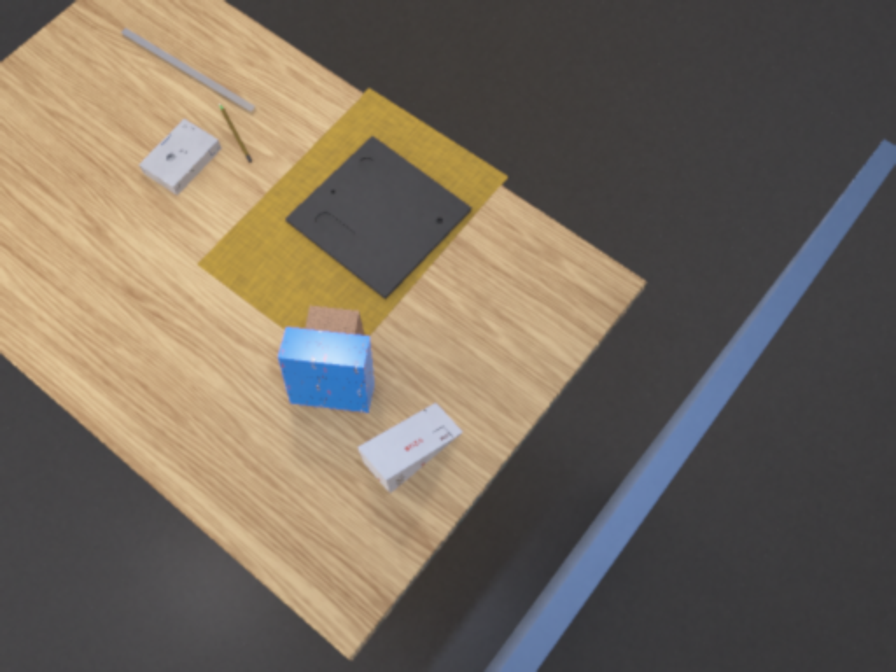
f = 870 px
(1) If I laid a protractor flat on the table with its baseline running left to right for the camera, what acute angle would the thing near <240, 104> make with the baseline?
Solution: 35°.
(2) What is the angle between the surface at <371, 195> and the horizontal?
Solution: 0°.
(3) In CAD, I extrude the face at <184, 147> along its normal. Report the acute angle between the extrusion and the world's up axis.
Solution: 2°.
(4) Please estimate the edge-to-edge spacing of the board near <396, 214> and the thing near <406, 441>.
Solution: 0.169 m.
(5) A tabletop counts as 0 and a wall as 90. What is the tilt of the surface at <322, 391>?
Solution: 78°.
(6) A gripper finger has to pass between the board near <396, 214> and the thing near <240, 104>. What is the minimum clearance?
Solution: 0.173 m.
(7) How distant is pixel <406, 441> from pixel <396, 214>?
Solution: 0.355 m.
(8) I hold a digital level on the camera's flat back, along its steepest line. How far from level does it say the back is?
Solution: 23°.
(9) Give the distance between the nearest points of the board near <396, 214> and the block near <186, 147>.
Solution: 0.161 m.
